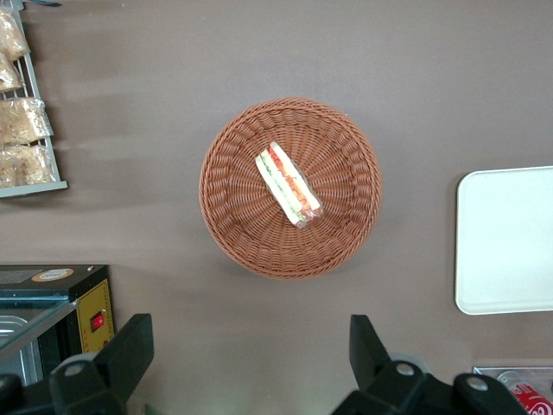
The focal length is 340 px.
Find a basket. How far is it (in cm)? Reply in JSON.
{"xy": [233, 225], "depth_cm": 58.5}
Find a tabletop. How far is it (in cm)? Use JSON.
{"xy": [259, 52], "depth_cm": 55.2}
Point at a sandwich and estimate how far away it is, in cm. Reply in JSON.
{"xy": [289, 184], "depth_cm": 49.2}
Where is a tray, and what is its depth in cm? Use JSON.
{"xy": [505, 243], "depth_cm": 59.5}
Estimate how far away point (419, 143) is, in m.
0.569
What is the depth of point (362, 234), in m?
0.545
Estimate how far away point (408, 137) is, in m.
0.569
